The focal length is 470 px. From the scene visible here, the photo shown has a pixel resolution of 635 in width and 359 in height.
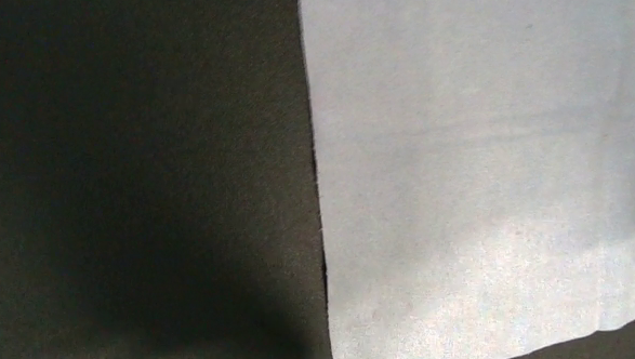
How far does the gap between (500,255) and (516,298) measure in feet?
0.053

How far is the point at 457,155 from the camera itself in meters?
0.118

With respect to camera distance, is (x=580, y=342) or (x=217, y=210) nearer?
(x=217, y=210)

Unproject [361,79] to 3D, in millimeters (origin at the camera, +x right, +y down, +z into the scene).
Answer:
(10, -23, 108)

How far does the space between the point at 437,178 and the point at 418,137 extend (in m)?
0.012

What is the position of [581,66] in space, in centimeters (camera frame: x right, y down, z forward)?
(7.1, -3.0, 12.2)

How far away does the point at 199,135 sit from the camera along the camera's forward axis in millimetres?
102

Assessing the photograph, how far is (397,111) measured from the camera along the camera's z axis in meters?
0.112

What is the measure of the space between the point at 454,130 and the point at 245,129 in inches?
2.04

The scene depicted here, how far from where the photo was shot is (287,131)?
0.107 meters

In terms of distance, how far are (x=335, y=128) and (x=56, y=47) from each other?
2.27 inches

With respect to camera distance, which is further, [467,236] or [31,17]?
[467,236]

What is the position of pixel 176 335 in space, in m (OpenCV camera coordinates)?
(-0.032, 0.036, 0.111)

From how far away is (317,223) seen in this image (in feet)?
0.371

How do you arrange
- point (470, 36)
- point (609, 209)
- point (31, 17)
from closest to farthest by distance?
1. point (31, 17)
2. point (470, 36)
3. point (609, 209)

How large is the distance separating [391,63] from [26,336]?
9.9 cm

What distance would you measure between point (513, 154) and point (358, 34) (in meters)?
0.053

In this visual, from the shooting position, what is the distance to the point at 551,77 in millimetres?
120

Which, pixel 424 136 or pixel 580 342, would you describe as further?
pixel 580 342

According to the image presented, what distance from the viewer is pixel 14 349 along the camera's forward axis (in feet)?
0.338

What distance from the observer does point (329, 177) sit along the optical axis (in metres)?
0.111

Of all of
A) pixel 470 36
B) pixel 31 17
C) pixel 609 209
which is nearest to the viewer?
pixel 31 17

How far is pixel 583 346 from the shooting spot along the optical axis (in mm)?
145
